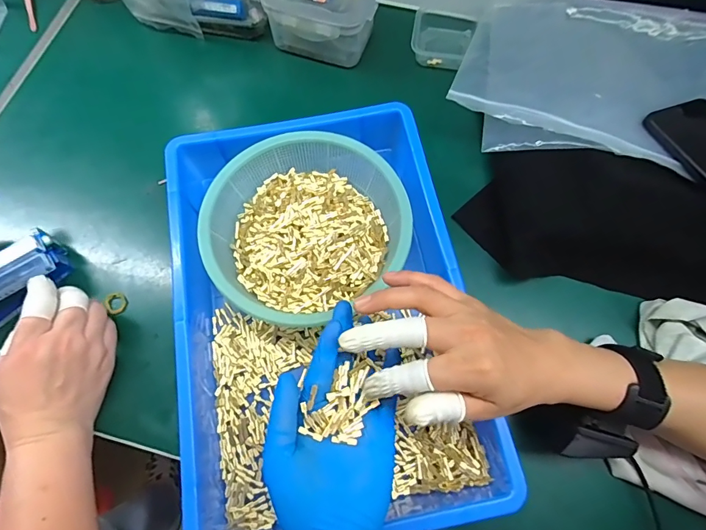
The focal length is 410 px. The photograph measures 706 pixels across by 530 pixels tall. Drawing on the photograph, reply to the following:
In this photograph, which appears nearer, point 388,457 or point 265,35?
point 388,457

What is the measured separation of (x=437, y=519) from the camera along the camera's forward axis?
29.6 centimetres

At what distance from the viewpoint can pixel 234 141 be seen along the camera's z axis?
1.343 ft

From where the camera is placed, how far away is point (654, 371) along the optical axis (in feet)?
0.975

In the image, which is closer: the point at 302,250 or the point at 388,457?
the point at 388,457

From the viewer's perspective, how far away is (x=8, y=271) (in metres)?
0.372

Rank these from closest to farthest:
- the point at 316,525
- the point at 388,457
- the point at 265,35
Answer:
the point at 316,525 → the point at 388,457 → the point at 265,35

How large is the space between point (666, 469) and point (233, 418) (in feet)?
1.230

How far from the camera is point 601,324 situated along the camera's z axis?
401 mm

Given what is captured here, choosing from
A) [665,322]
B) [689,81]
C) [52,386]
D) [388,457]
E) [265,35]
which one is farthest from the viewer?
[265,35]

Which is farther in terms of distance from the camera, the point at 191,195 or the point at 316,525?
the point at 191,195

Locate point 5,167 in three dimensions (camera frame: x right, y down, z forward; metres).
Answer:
(-0.391, -0.110, 0.455)

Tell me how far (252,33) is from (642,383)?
556mm

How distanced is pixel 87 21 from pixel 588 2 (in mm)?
622

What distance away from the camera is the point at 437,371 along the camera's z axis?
0.846 ft

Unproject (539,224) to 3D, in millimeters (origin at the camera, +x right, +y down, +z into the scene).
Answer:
(197, -43, 426)

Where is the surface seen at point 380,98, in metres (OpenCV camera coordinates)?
(0.037, -0.221, 0.533)

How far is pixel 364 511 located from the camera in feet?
0.850

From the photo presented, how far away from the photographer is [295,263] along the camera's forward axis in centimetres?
35.9

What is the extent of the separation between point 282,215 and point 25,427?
259 millimetres

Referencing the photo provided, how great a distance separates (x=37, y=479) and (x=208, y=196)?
0.813 feet

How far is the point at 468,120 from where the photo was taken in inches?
17.63

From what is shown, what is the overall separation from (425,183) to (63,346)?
1.115 ft
